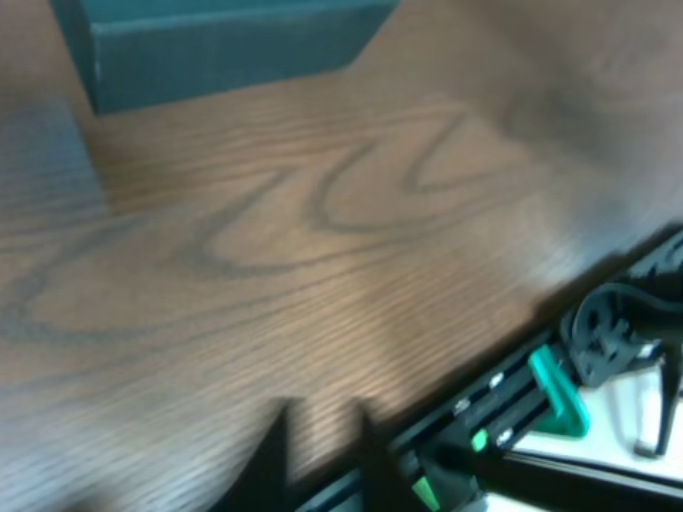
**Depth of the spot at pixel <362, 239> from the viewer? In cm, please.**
37 centimeters

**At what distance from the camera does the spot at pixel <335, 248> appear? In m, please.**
0.35 meters

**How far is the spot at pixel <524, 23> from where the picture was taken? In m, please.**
0.52 meters

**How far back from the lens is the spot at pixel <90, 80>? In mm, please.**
266 millimeters

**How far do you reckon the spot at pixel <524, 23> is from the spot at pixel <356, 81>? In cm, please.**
25 centimeters

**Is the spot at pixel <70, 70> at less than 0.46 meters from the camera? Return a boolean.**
true

